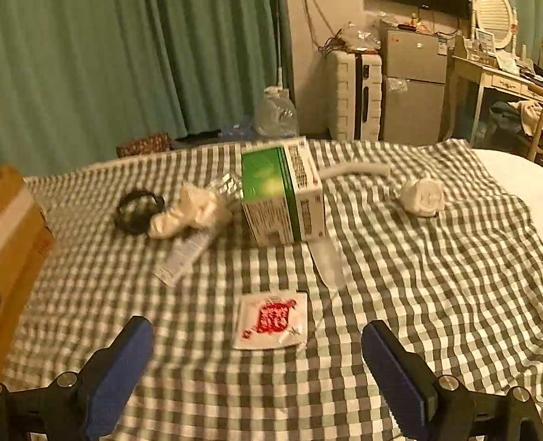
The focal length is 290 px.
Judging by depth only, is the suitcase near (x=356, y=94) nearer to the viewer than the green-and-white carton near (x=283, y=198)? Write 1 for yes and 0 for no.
0
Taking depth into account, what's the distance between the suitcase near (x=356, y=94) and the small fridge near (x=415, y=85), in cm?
About 36.5 cm apart.
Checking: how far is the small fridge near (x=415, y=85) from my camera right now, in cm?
Somewhere near 138.9 cm.
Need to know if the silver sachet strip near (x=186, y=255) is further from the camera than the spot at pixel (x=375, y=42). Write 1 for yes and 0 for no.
0
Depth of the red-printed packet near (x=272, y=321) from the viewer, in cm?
Looks like 24.4 cm.
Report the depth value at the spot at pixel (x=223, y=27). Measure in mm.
Somewhere near 1636 mm.
